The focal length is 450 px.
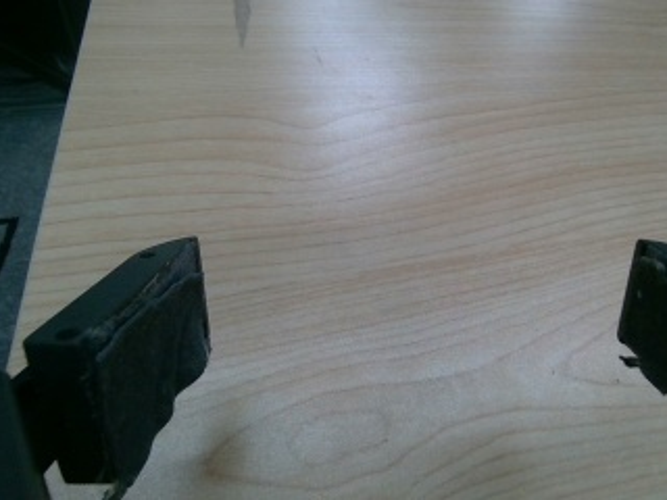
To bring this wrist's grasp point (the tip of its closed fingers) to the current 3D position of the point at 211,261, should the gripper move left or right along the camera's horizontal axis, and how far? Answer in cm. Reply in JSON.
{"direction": "left", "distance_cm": 5.5}

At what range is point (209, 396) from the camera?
11.6 centimetres

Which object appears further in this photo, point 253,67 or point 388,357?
point 253,67

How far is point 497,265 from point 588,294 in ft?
0.100

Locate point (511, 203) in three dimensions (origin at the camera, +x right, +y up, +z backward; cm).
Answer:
(6.6, 1.7, -16.3)

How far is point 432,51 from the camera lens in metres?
0.228

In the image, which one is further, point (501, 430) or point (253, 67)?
point (253, 67)

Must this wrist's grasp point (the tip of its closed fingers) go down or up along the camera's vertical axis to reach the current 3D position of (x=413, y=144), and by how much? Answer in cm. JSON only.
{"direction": "up", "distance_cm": 5.0}

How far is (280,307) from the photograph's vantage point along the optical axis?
13.3 centimetres

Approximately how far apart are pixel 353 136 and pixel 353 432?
114mm

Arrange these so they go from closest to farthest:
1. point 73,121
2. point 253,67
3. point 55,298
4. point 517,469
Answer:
1. point 517,469
2. point 55,298
3. point 73,121
4. point 253,67

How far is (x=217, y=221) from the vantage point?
0.495 feet

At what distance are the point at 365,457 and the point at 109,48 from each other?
20.3cm

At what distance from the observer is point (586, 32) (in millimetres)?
253

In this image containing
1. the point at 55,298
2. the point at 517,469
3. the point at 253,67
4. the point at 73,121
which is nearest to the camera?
the point at 517,469

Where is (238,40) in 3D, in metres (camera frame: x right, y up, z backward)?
(-0.045, 0.101, -0.221)

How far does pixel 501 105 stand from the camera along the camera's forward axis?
0.661 feet

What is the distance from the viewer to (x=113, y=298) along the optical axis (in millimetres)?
71

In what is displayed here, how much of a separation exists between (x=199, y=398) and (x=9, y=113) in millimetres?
1306

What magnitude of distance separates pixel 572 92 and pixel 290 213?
15.7 cm

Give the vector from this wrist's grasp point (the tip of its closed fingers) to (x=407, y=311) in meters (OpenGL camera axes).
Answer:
(0.004, -0.011, -0.021)

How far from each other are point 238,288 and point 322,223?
1.40 inches

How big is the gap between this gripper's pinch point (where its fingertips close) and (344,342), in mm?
27

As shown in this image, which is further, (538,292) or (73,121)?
(73,121)

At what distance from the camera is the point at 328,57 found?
0.713 ft

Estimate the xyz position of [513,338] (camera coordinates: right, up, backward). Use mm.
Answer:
(53, -26, -129)

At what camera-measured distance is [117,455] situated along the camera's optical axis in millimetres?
68
